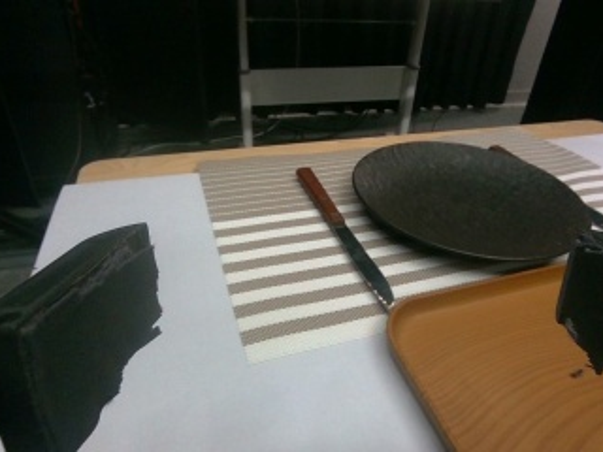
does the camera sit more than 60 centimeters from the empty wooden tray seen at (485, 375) no
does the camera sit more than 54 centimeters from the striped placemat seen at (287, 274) no
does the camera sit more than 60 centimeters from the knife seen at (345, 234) no
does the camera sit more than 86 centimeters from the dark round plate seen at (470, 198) no
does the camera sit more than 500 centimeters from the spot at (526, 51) no
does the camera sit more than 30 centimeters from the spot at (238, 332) no
